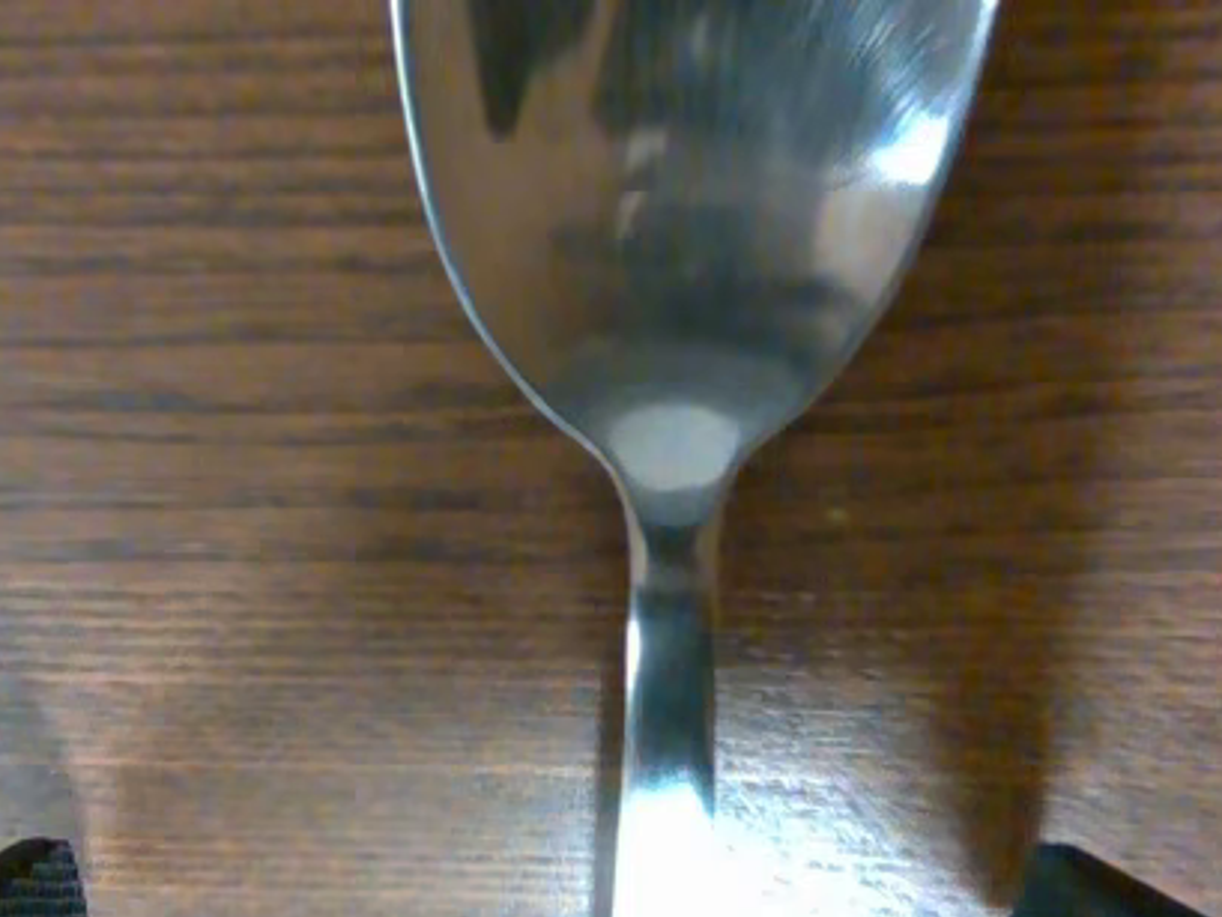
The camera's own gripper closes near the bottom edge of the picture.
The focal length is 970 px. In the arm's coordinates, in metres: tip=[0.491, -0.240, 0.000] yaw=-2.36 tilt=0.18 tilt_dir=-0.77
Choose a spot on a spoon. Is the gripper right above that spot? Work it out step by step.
Spoon: pixel (682, 150)
Spot straight below the gripper: (536, 864)
Offset right in the picture ≈ 0.010 m
Offset up in the picture ≈ 0.066 m
Picture right, in the arm's axes = (cos(yaw), sin(yaw)) = (cos(-2.36), sin(-2.36)) = (-0.710, -0.704)
Picture up, in the arm's axes = (-sin(yaw), cos(yaw)) = (0.704, -0.710)
Move = offset right · picture right + offset up · picture up = 0.010 · (-0.710, -0.704) + 0.066 · (0.704, -0.710) = (0.039, -0.054) m
Target = tip + move = (0.491, -0.240) + (0.039, -0.054) = (0.530, -0.294) m
Distance to move = √(0.039² + (-0.054)²) = 0.067 m
Lined up (within 0.02 m)? 0.067 ≥ 0.02, so no
